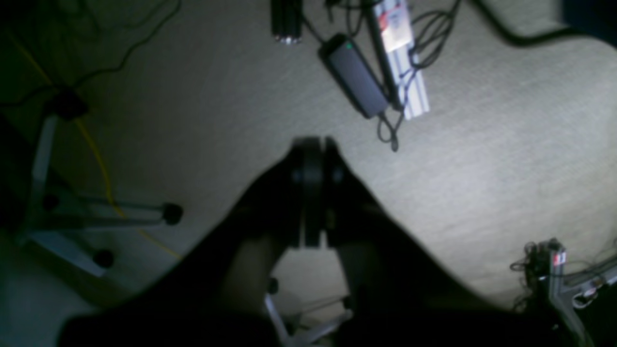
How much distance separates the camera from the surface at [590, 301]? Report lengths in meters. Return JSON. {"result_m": 1.052}
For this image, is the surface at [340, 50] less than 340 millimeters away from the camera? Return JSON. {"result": false}
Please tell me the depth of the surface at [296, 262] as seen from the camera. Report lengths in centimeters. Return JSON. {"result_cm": 104.8}
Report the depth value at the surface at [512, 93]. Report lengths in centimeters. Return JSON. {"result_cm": 69.6}
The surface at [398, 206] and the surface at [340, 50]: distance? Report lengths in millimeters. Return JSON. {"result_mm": 567}
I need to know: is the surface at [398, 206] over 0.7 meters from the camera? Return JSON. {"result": true}
